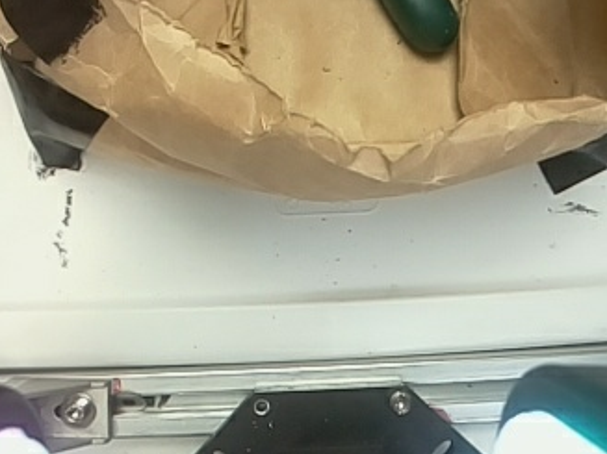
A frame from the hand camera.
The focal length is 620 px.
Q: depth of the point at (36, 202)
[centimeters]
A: That's 28cm.
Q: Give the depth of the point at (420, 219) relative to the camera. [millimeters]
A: Maybe 288mm.
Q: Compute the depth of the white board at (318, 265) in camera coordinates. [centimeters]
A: Somewhere near 28cm.
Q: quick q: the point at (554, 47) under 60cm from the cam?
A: Yes
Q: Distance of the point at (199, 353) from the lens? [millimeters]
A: I'd estimate 278mm.
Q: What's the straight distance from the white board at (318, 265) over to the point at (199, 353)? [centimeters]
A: roughly 7cm
